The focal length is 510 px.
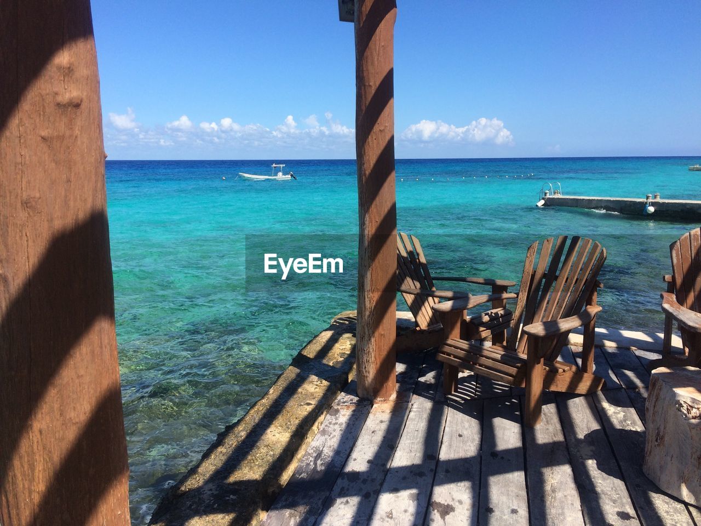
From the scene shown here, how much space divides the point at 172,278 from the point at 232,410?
6145 millimetres

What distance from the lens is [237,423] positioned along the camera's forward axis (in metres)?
2.76

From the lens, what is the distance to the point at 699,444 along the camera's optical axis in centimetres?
201

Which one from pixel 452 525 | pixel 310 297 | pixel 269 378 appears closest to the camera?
pixel 452 525

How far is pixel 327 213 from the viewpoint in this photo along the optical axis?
73.9 ft

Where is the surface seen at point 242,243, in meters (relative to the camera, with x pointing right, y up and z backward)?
(-3.11, 0.58, -14.61)

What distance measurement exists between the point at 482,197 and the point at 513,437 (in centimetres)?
2807

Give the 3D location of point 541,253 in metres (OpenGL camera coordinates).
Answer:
(1.32, 0.07, -3.48)

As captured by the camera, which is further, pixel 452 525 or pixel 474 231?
pixel 474 231

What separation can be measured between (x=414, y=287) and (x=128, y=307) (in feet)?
18.2

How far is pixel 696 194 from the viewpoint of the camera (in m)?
26.9

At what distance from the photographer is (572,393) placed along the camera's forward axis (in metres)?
2.93

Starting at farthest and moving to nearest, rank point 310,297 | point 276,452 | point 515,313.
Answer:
point 310,297, point 515,313, point 276,452

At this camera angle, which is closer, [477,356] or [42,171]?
[42,171]

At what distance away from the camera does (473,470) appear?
2.30 meters

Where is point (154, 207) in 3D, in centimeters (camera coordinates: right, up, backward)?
(-1015, 287, -2611)

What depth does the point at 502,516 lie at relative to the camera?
200 centimetres

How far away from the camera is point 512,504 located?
81.3 inches

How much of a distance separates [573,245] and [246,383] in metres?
3.15

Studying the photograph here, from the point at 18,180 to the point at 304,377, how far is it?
97.6 inches

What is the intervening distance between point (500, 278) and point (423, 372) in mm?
6091

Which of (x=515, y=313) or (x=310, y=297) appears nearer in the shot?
(x=515, y=313)

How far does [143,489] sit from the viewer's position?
10.9 feet
